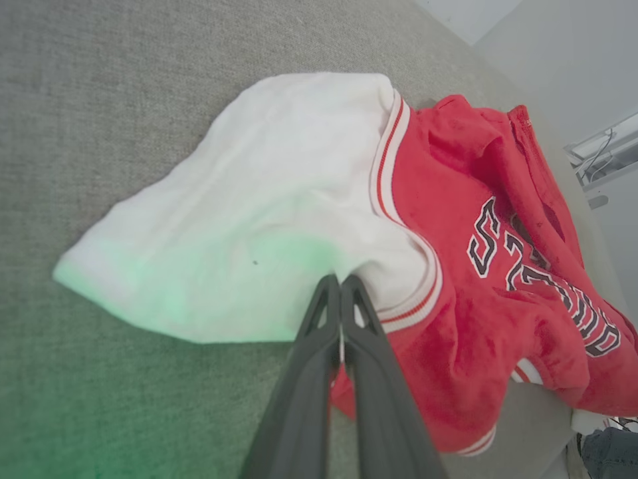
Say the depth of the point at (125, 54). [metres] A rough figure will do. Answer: Somewhere near 0.11 m.
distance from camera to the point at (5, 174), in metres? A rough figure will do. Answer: About 0.09 m from the camera.
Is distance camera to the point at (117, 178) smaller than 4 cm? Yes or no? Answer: No.
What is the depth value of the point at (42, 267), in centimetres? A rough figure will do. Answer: About 8 cm.
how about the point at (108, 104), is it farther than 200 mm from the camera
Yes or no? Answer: No.
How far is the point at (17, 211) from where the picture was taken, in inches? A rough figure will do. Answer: It's 3 in away.
